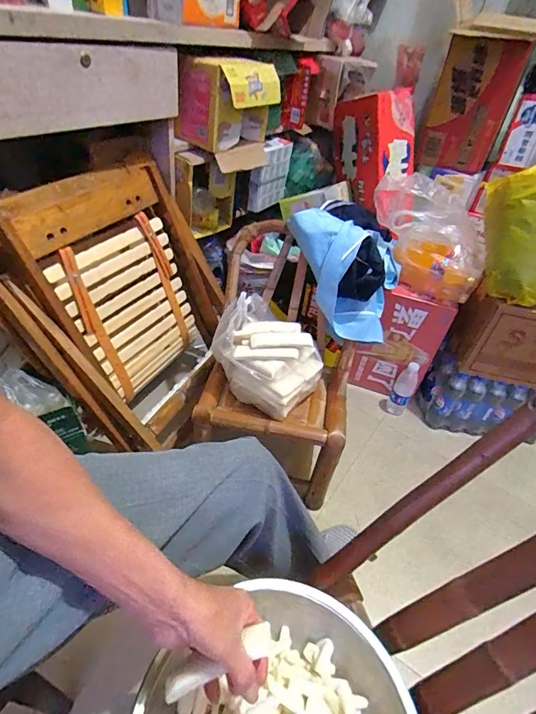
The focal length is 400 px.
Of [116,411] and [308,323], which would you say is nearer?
[116,411]

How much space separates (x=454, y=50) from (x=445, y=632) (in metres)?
1.538

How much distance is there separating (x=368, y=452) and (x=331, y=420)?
34.0 centimetres

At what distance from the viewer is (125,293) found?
108.6cm

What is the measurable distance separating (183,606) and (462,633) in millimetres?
363

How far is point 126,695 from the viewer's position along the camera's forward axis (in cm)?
73.1

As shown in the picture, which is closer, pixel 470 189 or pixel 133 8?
pixel 133 8

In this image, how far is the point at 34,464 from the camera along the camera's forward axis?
380mm

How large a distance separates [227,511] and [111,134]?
1026 mm

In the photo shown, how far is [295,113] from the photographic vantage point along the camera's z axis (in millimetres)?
1428

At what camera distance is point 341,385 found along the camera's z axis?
1001 millimetres

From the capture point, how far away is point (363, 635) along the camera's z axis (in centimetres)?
55.8

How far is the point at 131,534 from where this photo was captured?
1.307ft

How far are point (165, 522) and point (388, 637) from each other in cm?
36.6

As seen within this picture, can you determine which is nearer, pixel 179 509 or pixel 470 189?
pixel 179 509

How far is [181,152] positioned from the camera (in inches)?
44.57

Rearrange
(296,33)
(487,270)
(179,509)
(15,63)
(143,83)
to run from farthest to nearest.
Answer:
1. (296,33)
2. (487,270)
3. (143,83)
4. (15,63)
5. (179,509)

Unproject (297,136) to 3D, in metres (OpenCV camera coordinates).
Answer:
(0.111, -0.825, 1.489)

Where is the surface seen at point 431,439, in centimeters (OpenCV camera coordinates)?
(51.3, 25.8, 124.9)

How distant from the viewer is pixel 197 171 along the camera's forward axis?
3.793ft

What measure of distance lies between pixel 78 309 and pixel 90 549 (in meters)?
0.676

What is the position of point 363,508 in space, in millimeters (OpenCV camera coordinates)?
(255, 403, 1059)

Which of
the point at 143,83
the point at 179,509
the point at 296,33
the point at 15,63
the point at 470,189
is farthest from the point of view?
the point at 470,189
